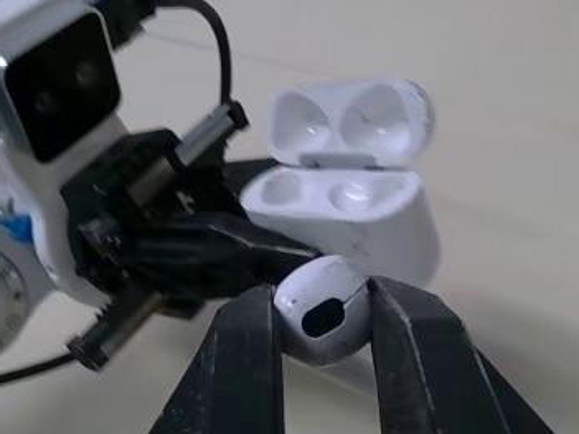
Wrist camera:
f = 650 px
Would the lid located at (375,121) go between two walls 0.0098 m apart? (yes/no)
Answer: no
